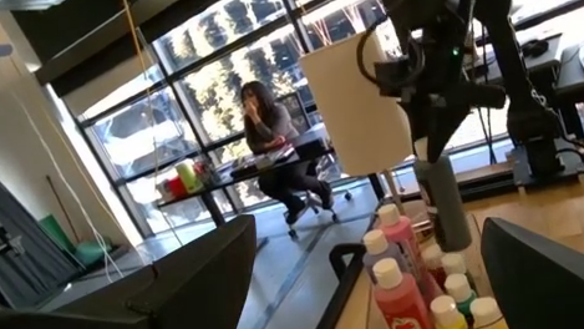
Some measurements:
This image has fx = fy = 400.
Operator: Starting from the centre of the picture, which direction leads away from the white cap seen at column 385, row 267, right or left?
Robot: Left.
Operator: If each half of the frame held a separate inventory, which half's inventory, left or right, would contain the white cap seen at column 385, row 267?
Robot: Right.
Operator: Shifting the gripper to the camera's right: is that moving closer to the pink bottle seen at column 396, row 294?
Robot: Yes.
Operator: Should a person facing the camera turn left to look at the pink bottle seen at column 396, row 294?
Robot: Yes.
